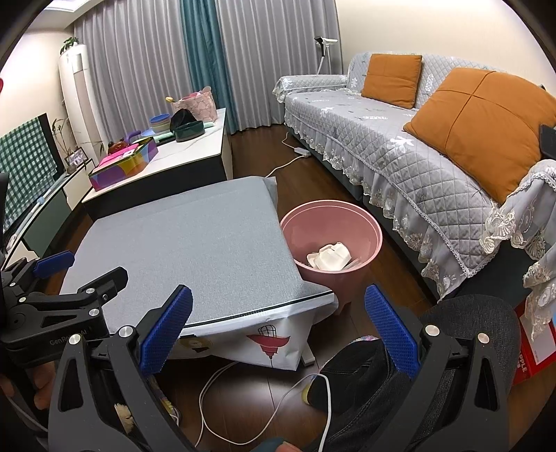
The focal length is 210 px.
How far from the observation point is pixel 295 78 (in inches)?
61.59

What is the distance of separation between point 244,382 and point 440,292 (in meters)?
0.603

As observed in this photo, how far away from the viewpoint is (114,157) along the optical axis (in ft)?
1.944

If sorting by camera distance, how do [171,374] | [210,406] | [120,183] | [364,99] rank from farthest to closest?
[364,99]
[120,183]
[171,374]
[210,406]

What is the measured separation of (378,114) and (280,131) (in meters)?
1.393

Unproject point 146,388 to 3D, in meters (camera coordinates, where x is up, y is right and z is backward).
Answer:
(-0.048, -0.040, -0.041)

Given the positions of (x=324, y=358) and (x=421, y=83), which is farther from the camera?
(x=421, y=83)

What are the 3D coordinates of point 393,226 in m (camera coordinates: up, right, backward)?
(0.007, 0.382, -0.634)

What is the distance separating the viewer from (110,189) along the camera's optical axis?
56.0 cm

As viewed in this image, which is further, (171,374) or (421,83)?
(421,83)

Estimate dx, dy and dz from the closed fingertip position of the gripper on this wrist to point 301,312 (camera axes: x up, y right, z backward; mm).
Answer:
(-102, 39, -204)

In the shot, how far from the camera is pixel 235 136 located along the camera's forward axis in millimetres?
2135

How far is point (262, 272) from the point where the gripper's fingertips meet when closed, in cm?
25.3

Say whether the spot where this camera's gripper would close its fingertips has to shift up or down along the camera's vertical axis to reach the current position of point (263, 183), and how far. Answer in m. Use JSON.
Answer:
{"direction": "up", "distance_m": 0.170}

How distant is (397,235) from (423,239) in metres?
0.146

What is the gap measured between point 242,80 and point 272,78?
0.329 metres

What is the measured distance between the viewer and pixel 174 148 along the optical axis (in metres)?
0.744

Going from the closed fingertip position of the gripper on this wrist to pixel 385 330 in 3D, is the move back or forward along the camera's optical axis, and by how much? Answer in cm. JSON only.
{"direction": "back", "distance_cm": 4.4}

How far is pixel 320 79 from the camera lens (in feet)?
5.225

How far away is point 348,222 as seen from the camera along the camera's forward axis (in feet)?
1.872

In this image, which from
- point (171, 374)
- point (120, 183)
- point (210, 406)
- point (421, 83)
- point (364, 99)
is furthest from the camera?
point (364, 99)

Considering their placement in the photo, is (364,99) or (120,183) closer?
(120,183)

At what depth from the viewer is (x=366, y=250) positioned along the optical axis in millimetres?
530

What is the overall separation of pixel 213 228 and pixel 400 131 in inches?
26.89

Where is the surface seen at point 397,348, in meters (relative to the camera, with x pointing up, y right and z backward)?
(-0.052, 0.052, -0.071)

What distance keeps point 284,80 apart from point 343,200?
1.309m

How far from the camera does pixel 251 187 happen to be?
60.3 cm
